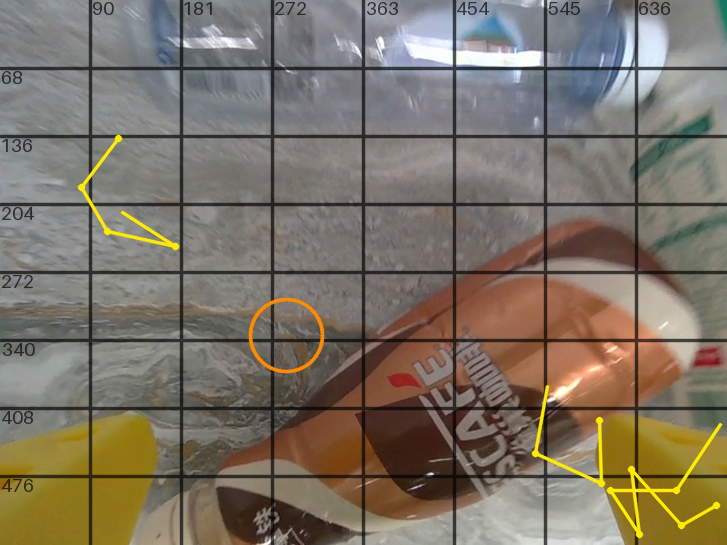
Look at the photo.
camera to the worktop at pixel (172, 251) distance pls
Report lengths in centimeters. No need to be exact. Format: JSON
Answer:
{"value_cm": 16}
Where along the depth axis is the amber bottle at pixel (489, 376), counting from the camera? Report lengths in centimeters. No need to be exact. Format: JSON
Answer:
{"value_cm": 11}
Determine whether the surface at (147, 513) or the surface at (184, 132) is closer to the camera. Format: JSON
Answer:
{"value": "surface at (147, 513)"}
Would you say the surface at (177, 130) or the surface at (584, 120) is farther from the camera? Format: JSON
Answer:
{"value": "surface at (584, 120)"}
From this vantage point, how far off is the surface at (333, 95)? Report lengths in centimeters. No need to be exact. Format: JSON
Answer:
{"value_cm": 18}
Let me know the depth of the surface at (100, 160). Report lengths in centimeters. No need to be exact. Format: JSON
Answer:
{"value_cm": 16}
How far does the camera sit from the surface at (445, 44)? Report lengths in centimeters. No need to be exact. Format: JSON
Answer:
{"value_cm": 19}
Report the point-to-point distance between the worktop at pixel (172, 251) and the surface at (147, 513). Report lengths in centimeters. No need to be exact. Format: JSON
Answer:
{"value_cm": 9}
